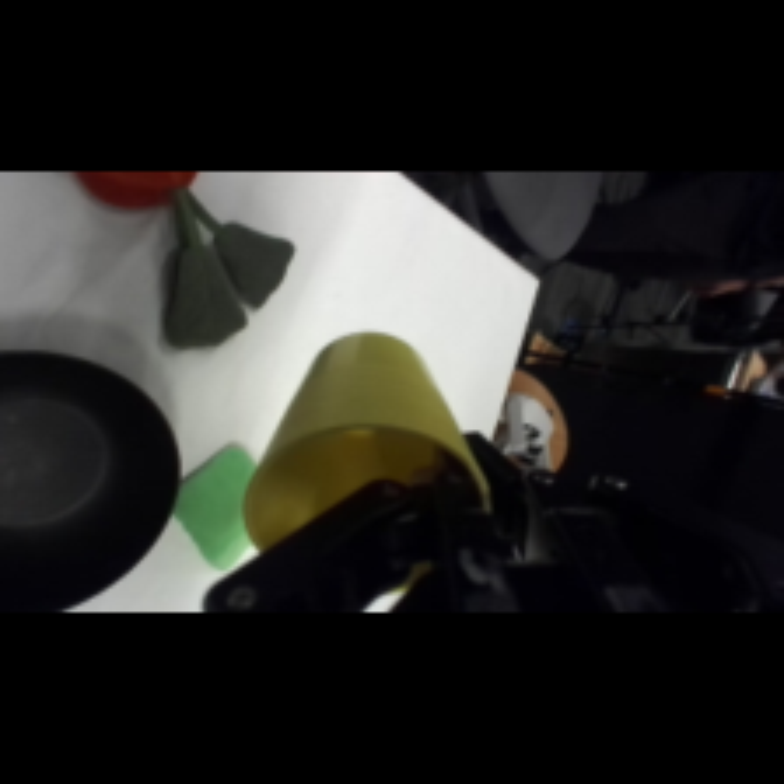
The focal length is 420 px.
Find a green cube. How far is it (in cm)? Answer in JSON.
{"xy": [218, 502], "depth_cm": 36.2}
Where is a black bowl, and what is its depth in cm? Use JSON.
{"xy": [71, 460], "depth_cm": 31.4}
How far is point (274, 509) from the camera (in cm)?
14.6
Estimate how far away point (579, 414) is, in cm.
120.6
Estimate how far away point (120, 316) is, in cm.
32.6
